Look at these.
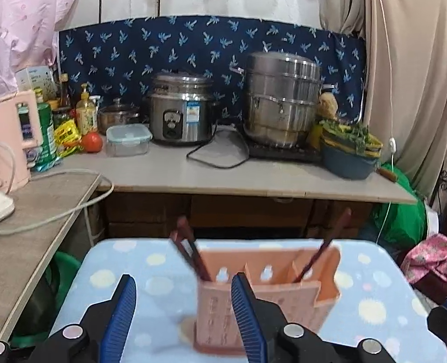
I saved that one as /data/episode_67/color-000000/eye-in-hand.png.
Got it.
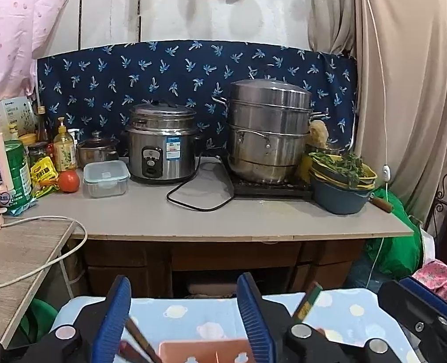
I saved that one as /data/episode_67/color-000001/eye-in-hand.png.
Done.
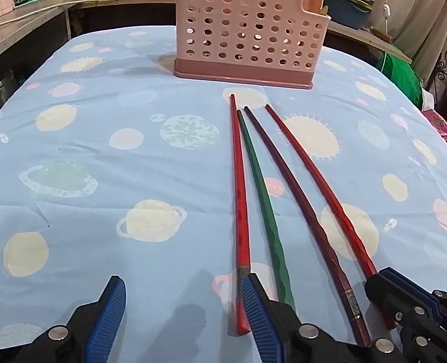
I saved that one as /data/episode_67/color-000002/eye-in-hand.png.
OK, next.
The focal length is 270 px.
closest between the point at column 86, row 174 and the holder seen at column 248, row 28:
point at column 86, row 174
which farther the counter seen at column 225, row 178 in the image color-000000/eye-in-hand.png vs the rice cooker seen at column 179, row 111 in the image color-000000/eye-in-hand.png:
rice cooker
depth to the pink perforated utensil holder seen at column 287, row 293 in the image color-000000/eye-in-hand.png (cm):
27
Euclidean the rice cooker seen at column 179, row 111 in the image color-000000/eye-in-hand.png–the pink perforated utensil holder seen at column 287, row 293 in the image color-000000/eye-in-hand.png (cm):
77
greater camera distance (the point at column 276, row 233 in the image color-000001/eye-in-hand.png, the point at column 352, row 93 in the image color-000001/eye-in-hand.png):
point at column 352, row 93 in the image color-000001/eye-in-hand.png
